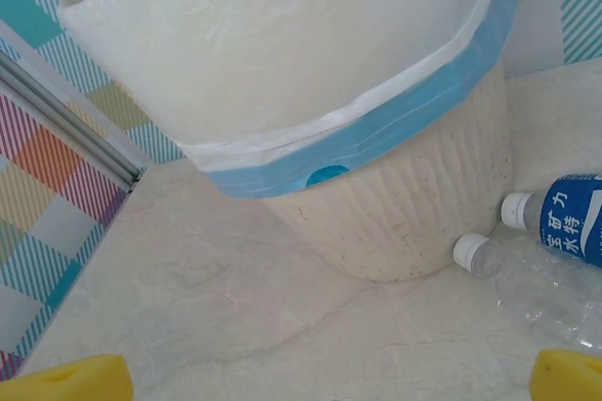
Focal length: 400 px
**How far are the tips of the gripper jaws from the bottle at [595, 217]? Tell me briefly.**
Estimated at 24.6 cm.

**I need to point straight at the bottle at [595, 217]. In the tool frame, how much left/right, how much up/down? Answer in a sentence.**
Move the gripper 17.6 cm to the right and 4.0 cm down.

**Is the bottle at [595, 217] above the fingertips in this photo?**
Yes.

